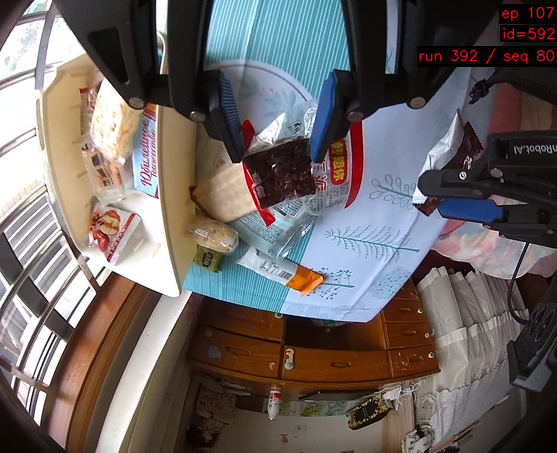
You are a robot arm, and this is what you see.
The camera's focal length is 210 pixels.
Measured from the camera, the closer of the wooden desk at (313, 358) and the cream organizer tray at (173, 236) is the cream organizer tray.
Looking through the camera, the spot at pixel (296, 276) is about 303 mm away.
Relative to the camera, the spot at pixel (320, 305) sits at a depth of 369 mm.
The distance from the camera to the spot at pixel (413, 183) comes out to 224 mm.
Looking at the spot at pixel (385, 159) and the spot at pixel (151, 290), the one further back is the spot at pixel (151, 290).
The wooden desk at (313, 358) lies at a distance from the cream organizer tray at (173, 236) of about 752 mm.
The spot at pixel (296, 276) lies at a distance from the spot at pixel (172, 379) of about 595 mm.
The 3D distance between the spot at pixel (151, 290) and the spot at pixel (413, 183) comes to 735 mm.
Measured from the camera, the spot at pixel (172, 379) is 464 mm away.
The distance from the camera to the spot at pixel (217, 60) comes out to 176 mm.
